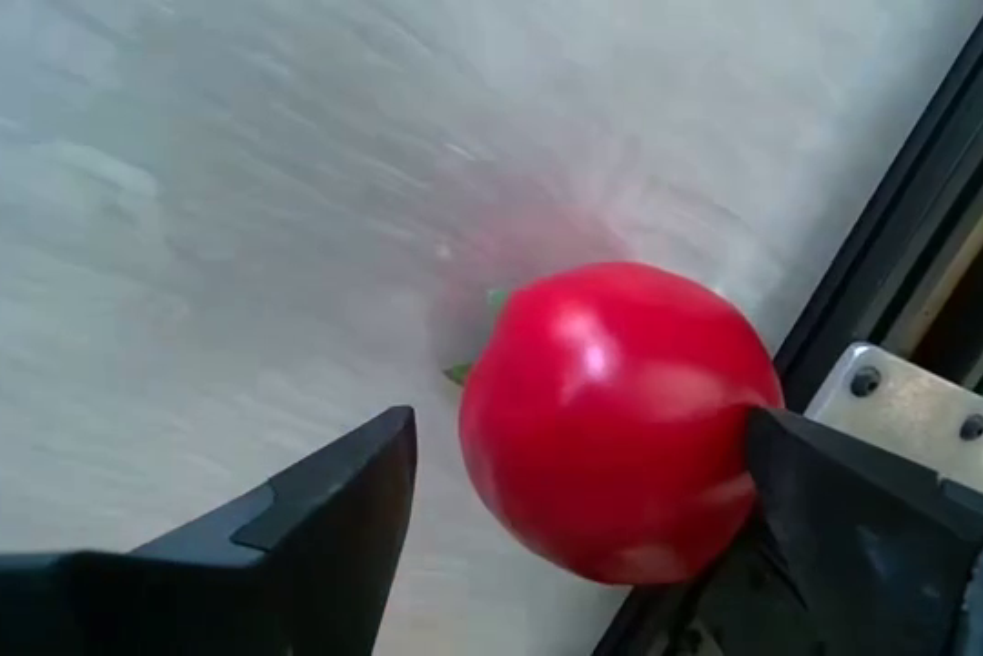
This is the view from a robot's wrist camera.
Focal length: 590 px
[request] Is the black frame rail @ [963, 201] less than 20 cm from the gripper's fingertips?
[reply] Yes.
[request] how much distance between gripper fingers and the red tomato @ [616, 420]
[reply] 0.5 cm.
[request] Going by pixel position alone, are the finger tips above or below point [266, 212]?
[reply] Below.
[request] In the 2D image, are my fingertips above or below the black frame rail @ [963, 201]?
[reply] Below.
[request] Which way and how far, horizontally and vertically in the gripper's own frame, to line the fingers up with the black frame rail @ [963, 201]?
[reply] Right 11.2 cm, up 3.1 cm.
